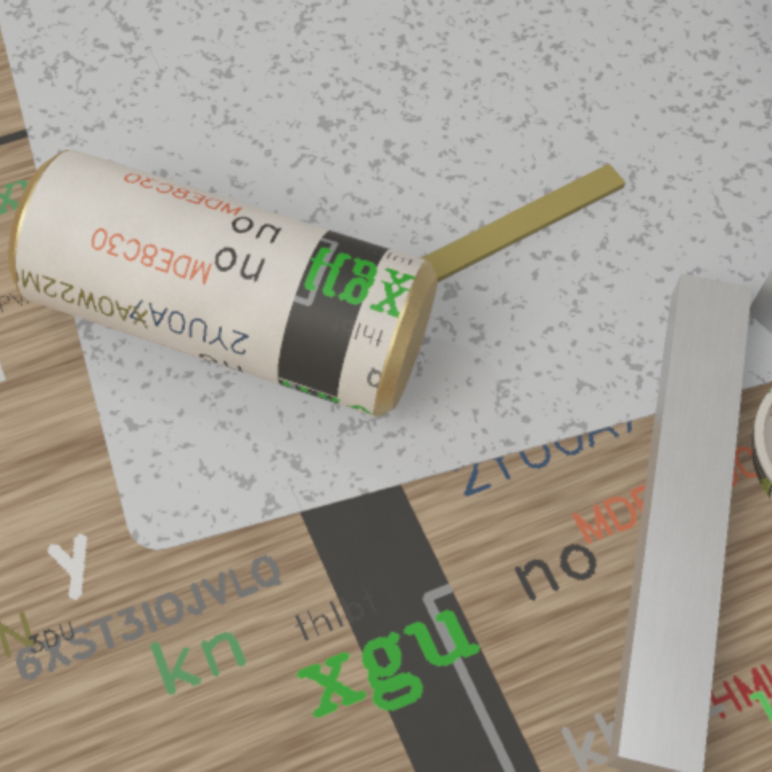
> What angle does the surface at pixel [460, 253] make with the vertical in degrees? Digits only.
90
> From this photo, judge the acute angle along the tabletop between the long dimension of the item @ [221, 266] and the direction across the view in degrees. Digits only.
19
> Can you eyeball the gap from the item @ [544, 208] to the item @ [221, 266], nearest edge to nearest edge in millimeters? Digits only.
14
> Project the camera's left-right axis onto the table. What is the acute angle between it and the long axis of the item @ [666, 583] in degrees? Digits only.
78
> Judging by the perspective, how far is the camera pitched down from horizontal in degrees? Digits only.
62
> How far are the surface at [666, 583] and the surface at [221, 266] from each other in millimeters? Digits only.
167
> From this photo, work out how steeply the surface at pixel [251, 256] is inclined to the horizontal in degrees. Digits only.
7
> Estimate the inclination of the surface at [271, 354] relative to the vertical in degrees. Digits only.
19
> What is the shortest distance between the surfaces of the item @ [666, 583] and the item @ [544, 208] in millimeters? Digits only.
46
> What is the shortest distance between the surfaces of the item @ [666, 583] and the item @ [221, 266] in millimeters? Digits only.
80
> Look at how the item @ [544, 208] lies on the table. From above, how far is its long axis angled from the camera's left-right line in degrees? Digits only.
32
